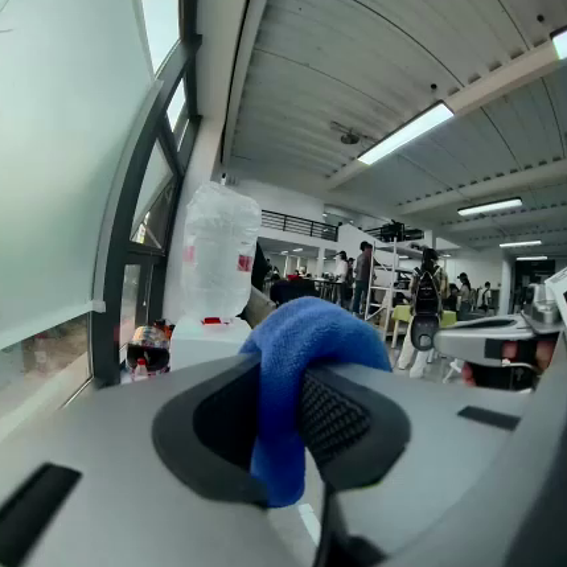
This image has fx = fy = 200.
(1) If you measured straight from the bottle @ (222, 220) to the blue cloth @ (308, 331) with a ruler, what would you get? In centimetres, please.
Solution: Approximately 55.4 centimetres
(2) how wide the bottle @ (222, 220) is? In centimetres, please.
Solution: Approximately 23.1 centimetres
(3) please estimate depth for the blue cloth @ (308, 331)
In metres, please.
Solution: Approximately 0.092 metres
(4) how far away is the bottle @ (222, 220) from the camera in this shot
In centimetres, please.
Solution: Approximately 59.5 centimetres
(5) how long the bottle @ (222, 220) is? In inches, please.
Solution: Approximately 15.9 inches
